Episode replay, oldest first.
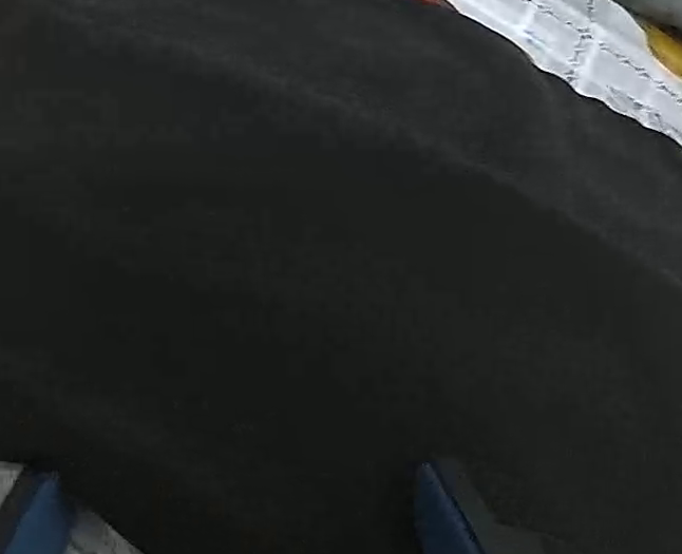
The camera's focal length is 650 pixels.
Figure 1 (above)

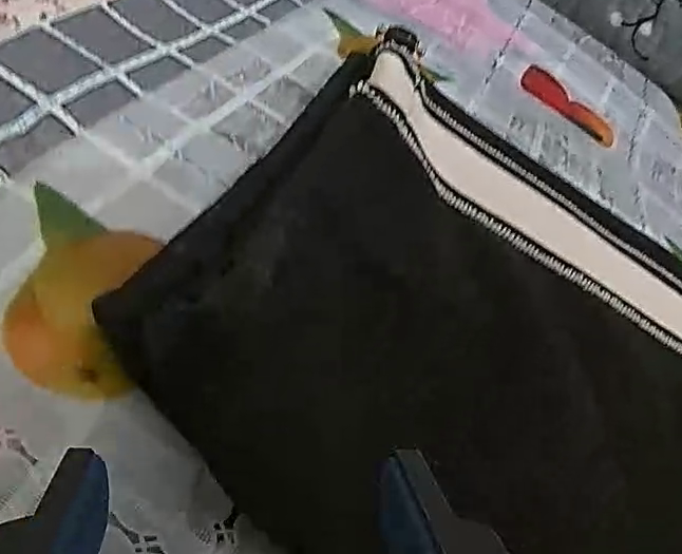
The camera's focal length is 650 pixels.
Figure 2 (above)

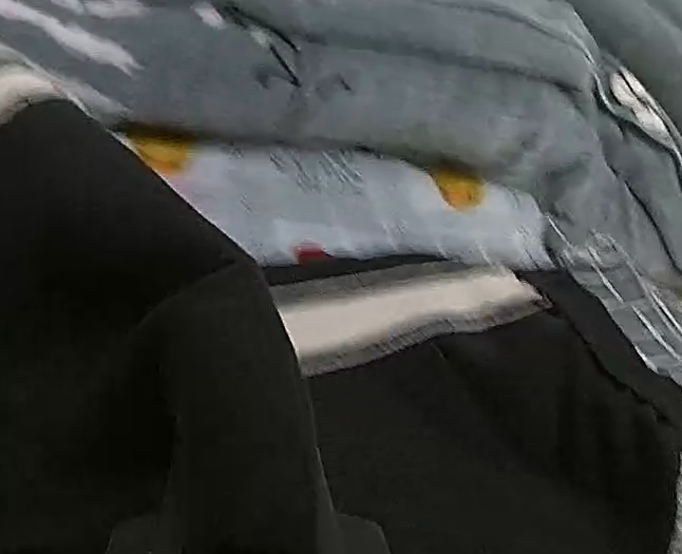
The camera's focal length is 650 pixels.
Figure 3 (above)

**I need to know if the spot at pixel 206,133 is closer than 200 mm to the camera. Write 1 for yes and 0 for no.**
0

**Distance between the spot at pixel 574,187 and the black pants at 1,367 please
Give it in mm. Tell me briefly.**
Roughly 506 mm in a straight line.

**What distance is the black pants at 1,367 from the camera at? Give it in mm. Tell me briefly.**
Estimated at 193 mm.

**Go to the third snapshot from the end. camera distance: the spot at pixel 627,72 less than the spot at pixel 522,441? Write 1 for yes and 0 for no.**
0

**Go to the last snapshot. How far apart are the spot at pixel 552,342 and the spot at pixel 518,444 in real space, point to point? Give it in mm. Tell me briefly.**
It's about 64 mm.

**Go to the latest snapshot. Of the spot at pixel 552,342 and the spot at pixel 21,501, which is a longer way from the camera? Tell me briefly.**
The spot at pixel 552,342, it's more distant.

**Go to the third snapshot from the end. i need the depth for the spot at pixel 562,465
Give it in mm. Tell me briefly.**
It's 145 mm away.

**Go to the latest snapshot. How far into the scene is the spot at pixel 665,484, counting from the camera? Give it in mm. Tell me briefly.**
The camera is 277 mm from the spot at pixel 665,484.

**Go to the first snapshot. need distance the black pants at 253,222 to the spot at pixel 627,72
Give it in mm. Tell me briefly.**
~288 mm

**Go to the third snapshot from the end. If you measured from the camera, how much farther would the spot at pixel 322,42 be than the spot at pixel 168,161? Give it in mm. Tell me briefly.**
80 mm farther.

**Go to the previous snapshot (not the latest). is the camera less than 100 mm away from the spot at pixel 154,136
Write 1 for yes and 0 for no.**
0

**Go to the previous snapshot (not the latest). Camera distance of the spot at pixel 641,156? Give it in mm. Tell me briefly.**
Estimated at 460 mm.

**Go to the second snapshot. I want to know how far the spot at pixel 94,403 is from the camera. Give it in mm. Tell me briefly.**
It's roughly 149 mm from the lens.

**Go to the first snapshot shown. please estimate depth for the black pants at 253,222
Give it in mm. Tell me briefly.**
The camera is 159 mm from the black pants at 253,222.

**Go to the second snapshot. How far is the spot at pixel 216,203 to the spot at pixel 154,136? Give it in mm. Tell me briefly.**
That's roughly 43 mm.

